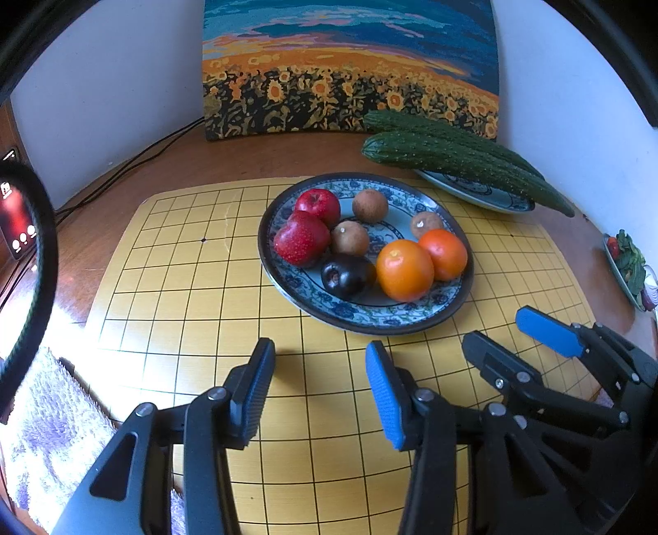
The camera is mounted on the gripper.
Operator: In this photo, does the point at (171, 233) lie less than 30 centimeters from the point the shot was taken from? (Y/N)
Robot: Y
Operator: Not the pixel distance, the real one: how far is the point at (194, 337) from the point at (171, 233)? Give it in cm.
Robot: 10.1
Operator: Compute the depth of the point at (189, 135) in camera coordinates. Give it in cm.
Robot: 32.3
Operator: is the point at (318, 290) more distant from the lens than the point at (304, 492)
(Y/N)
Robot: Y
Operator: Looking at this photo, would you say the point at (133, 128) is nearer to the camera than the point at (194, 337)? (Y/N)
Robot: N
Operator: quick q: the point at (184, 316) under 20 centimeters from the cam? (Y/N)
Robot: Y
